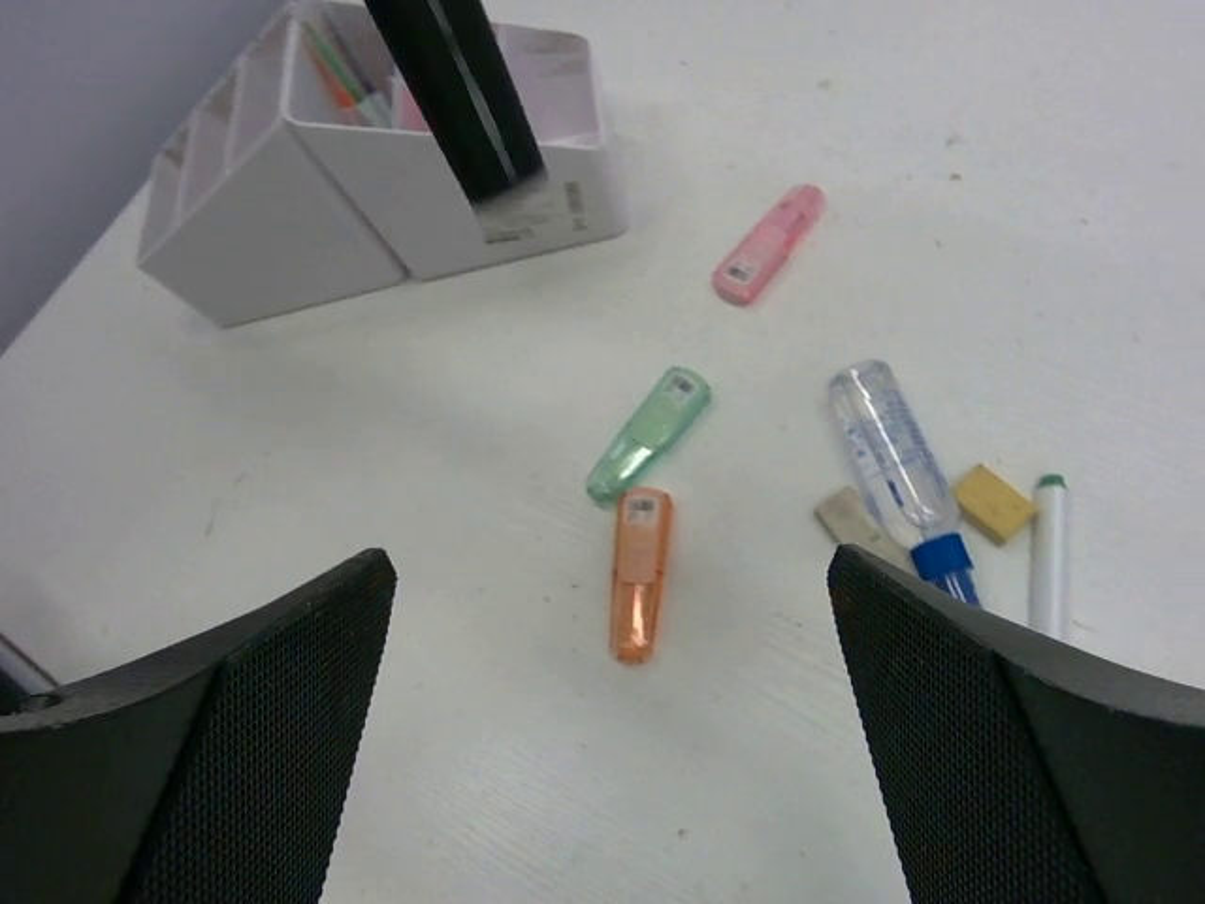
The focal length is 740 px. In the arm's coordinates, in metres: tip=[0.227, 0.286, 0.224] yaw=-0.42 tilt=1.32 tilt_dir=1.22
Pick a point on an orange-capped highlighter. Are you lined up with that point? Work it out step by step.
Orange-capped highlighter: pixel (646, 509)
Going straight down, the gripper lands at: (729, 692)
Error right in the picture ≈ -0.034 m
Error up in the picture ≈ 0.086 m
Picture right, in the arm's axes = (cos(yaw), sin(yaw)) = (cos(-0.42), sin(-0.42)) = (0.913, -0.408)
Picture up, in the arm's axes = (-sin(yaw), cos(yaw)) = (0.408, 0.913)
Move = error right * picture right + error up * picture up = -0.034 * (0.913, -0.408) + 0.086 * (0.408, 0.913) = (0.004, 0.092) m
Goal = tip + move = (0.227, 0.286) + (0.004, 0.092) = (0.231, 0.378) m
Length of the move = sqrt(0.004^2 + 0.092^2) = 0.092 m
Lined up (within 0.02 m)? 0.092 >= 0.02, so no
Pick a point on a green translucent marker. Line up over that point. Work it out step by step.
Green translucent marker: pixel (680, 394)
Going straight down, the gripper lands at: (729, 692)
Error right in the picture ≈ -0.015 m
Error up in the picture ≈ 0.148 m
Picture right, in the arm's axes = (cos(yaw), sin(yaw)) = (cos(-0.42), sin(-0.42)) = (0.913, -0.408)
Picture up, in the arm's axes = (-sin(yaw), cos(yaw)) = (0.408, 0.913)
Move = error right * picture right + error up * picture up = -0.015 * (0.913, -0.408) + 0.148 * (0.408, 0.913) = (0.047, 0.141) m
Goal = tip + move = (0.227, 0.286) + (0.047, 0.141) = (0.274, 0.427) m
Length of the move = sqrt(0.047^2 + 0.141^2) = 0.149 m
Lined up before the move (within 0.02 m)? 0.149 >= 0.02, so no
